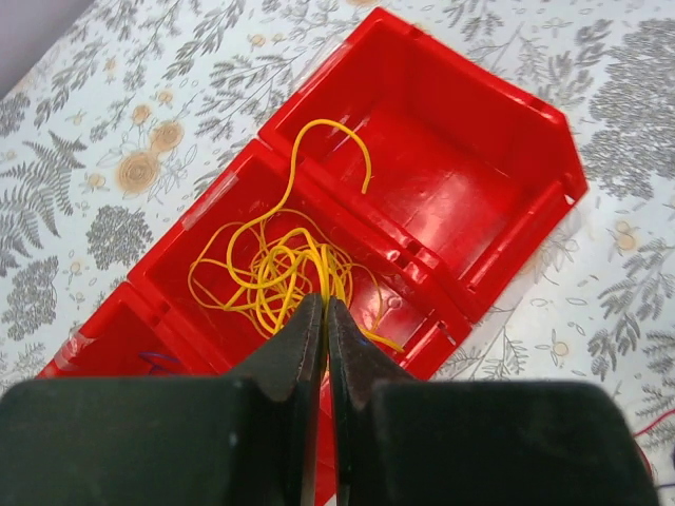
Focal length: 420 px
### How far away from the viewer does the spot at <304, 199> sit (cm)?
25.7 centimetres

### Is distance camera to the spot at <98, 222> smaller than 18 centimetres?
No

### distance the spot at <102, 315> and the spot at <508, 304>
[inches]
10.5 inches

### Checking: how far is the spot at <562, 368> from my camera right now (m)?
0.275 metres

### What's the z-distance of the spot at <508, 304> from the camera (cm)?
29.0 centimetres

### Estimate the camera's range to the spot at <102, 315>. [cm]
25.0 centimetres

